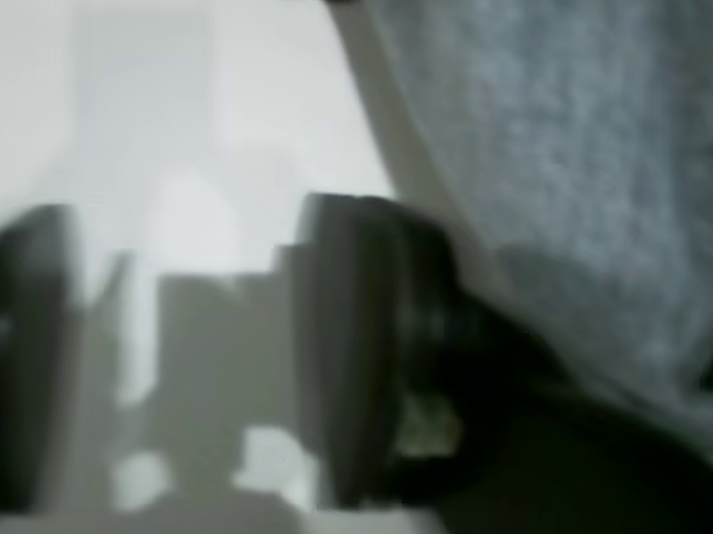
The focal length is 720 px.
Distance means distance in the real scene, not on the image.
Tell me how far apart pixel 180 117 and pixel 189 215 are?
25mm

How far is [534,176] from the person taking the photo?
0.475 feet

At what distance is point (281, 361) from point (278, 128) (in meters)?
0.058

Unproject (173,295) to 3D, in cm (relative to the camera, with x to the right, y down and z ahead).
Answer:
(-4.6, 0.7, 17.8)

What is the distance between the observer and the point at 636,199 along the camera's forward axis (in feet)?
0.483

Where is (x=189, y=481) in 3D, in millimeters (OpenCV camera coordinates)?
(-43, 55, 178)

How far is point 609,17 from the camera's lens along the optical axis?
0.481 feet

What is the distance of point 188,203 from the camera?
0.180 metres

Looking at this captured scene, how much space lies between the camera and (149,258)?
0.584ft

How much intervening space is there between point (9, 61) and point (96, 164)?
36 mm

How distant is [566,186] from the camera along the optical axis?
14.5 cm

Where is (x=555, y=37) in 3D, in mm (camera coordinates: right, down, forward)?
(35, -41, 144)

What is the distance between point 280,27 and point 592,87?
0.077 meters

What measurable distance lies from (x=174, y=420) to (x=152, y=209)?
5.4 cm

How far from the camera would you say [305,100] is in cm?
18.3

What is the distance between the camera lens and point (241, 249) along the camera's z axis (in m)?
0.179

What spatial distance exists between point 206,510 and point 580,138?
4.73 inches

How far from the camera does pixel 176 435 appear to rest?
0.178 m
